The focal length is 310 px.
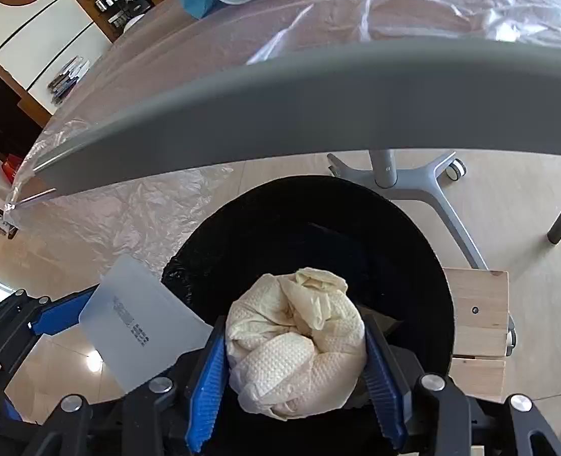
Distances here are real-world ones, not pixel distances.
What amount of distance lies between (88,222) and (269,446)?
1.289 ft

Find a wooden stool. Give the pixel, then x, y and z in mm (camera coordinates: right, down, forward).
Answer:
(479, 315), at (264, 112, 341)

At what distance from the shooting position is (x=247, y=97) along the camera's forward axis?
9.3cm

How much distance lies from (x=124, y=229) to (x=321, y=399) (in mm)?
451

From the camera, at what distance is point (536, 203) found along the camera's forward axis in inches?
29.46

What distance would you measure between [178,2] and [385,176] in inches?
23.60

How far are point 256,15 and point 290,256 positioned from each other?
200 mm

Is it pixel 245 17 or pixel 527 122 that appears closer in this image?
pixel 527 122

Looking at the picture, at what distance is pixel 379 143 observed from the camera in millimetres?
98

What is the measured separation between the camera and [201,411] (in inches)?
2.71

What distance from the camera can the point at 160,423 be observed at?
0.06 m

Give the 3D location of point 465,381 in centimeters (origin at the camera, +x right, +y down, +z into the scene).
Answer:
(23.3, 19.0, 30.5)

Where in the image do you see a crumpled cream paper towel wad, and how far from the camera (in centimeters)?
(294, 344), 9.3 centimeters

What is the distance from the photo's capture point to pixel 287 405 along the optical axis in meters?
0.09

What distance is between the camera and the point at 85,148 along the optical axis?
131 mm

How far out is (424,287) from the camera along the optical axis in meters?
0.18

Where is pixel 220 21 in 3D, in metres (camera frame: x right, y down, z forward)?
(-0.045, -0.150, 0.187)

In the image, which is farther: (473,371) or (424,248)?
(473,371)

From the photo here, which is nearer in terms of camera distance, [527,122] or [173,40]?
[527,122]
